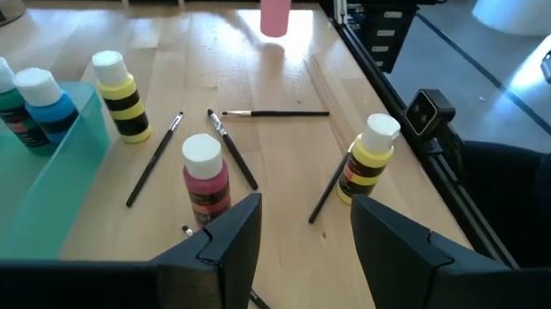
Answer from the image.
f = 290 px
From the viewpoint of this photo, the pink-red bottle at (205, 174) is 8.1 inches away.
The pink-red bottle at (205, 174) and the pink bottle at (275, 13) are 15.1 inches apart.
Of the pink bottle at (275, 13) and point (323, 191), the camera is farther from the pink bottle at (275, 13).
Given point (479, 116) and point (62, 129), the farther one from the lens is point (479, 116).
